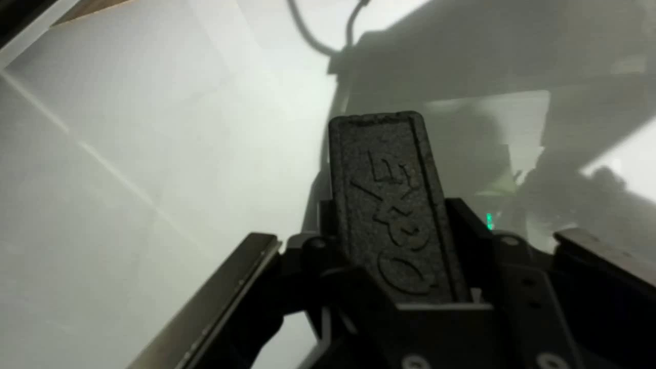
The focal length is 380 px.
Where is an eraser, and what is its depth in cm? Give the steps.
Position in the image: (387, 200)
Edges: (337, 227), (443, 198)
Span in the image = √((443 - 337)² + (227 - 198)²) = 110 px
Actual span ≈ 4.6 cm
Depth = focal length · actual span / span in the image = 380 · 4.6 / 110 = 15.9 cm
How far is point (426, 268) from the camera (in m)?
0.143
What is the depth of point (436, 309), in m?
0.097
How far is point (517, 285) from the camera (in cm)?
9.6
